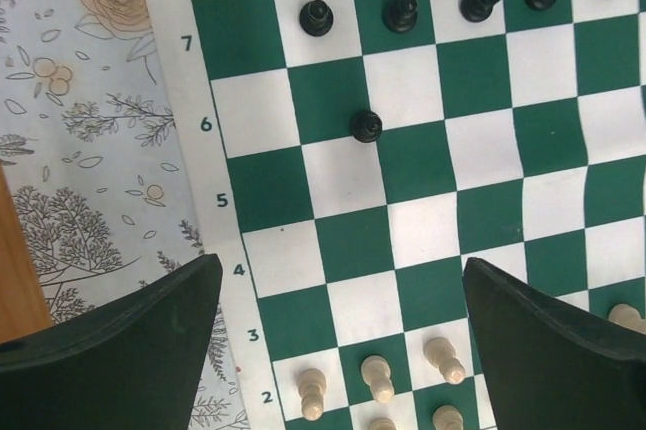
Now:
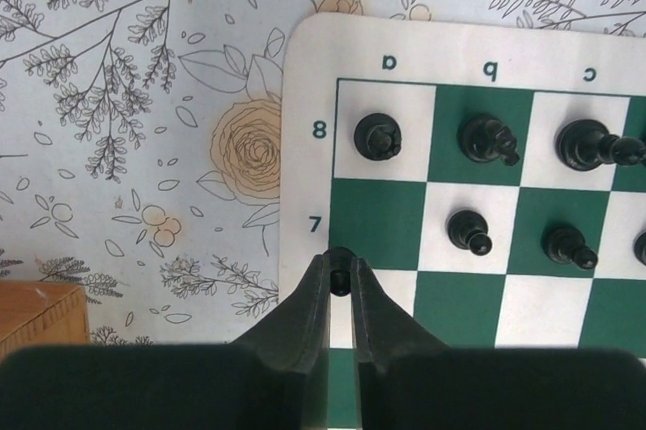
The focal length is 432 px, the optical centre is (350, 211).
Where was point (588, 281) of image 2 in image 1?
[432, 47]
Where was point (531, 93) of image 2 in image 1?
out of view
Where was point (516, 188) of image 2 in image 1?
out of view
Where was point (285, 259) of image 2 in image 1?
[170, 82]
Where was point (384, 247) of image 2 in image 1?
[252, 52]
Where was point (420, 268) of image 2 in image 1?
[288, 65]
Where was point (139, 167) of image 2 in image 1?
[19, 24]
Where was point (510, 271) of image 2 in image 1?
[365, 51]
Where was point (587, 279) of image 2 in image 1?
[431, 45]
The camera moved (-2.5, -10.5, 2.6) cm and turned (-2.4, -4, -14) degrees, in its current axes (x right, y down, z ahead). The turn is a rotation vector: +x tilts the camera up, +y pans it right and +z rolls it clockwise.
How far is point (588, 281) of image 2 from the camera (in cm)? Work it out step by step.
Same point in image 1: (432, 47)
Lens distortion: small
With the camera's turn undone = (432, 47) rotated by (2.4, 4, 14) degrees = (506, 52)
Disparity in y = 52 - 281 = -229 px
Pixels from centre = 52 - 211 = -159 px
Depth = (focal length * move down - pixels from centre * move ahead) / disparity = (432 * (-10.5) - (-159) * 2.6) / (-229) = (-4536 - (-413.4)) / (-229) = -4122.6 / (-229) = 18.0 cm
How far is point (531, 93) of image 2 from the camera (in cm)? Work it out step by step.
Same point in image 1: out of view, so can't triangulate
Depth: about 16.0 cm
